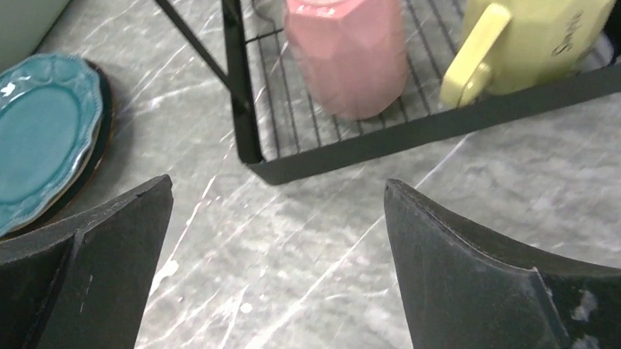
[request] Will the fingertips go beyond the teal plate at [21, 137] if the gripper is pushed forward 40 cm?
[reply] yep
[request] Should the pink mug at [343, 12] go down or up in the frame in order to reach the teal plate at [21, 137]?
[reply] down
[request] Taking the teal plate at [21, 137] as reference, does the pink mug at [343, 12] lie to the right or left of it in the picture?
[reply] right
